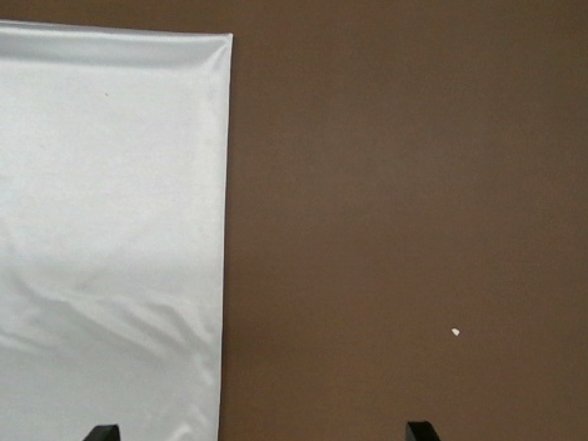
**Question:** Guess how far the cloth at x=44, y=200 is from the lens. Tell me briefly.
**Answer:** 59.3 centimetres or so.

